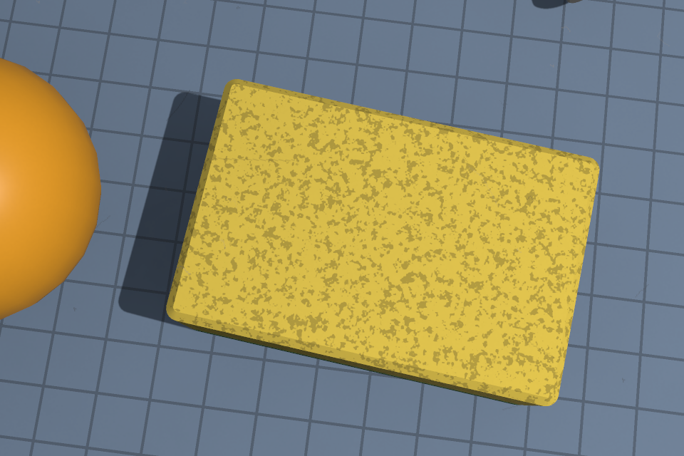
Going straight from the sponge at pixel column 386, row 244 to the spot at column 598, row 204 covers 7.5 centimetres.
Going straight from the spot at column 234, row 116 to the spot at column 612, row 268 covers 11.4 centimetres.
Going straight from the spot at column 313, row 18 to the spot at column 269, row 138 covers 6.1 centimetres.
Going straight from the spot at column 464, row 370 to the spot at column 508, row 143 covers 5.6 centimetres.
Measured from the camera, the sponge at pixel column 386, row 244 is 21.7 centimetres away.
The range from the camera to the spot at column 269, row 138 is 22.2 centimetres.
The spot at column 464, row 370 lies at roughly 21.2 centimetres from the camera.
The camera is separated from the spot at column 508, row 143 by 22.3 centimetres.
